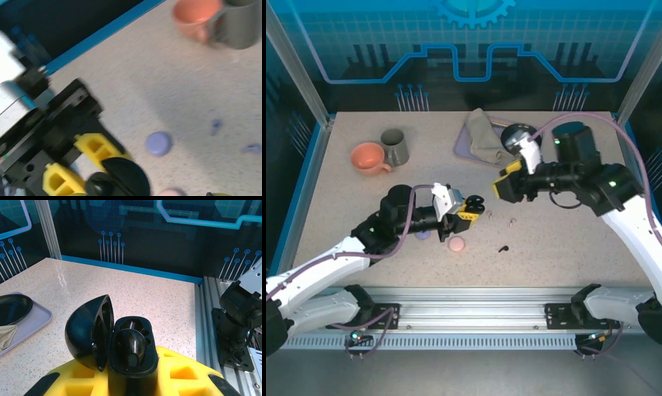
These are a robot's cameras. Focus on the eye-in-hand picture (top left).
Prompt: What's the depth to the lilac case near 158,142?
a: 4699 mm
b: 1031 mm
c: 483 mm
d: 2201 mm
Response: c

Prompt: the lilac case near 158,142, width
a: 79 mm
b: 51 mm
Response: b

